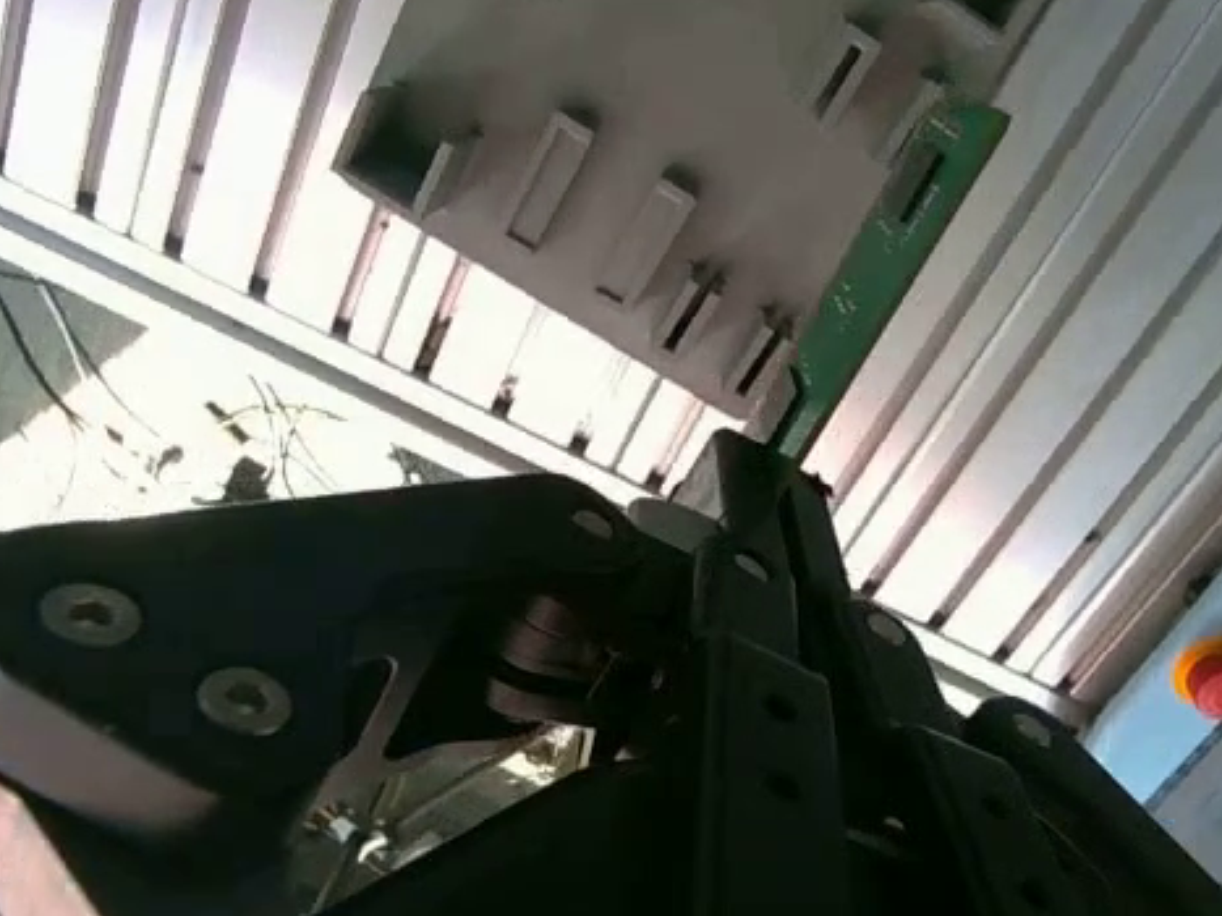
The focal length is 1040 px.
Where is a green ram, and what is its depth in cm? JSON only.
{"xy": [890, 231], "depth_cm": 16.1}
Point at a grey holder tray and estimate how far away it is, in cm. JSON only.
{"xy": [645, 74], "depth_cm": 40.3}
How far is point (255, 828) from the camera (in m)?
0.071
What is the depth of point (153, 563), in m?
0.082
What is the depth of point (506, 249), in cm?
43.6
